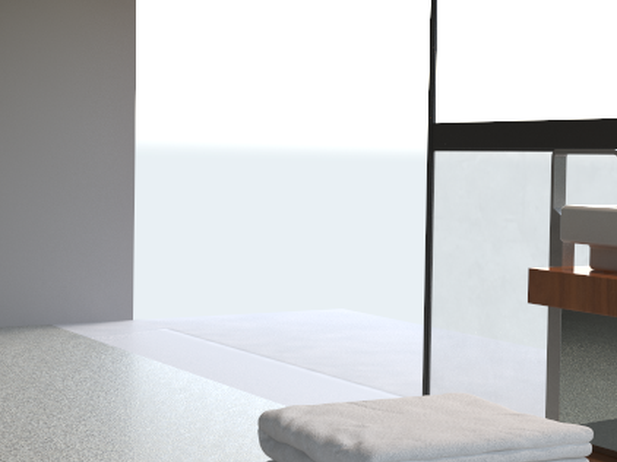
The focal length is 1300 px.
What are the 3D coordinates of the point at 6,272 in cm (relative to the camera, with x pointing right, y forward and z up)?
(-166, 736, -23)

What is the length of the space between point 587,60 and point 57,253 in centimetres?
323

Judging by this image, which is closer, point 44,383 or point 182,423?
point 182,423

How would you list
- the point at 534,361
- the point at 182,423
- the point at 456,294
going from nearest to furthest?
the point at 182,423 → the point at 456,294 → the point at 534,361

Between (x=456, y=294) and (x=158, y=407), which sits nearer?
(x=158, y=407)

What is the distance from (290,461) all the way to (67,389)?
396 centimetres

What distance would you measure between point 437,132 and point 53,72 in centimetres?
371

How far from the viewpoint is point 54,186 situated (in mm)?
7463

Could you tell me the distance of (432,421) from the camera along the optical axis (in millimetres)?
1580

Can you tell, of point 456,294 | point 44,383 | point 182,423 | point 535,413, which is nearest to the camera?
point 182,423

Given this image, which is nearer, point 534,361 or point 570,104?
point 570,104

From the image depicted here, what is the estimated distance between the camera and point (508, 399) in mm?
9417

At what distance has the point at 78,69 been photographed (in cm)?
749

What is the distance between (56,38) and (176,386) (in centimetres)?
274

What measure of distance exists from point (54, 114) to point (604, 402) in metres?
5.15

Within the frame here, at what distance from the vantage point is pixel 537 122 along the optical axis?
3.81 m

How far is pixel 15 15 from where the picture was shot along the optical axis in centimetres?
730

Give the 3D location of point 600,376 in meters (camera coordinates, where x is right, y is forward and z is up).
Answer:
(0.65, 2.85, -0.32)

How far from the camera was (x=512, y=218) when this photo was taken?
21.1ft

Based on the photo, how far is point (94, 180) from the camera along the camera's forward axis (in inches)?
298

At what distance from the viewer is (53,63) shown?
7415 mm

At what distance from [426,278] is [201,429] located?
3.22 ft

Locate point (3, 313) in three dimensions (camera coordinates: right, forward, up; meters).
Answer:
(-1.68, 7.36, -0.46)
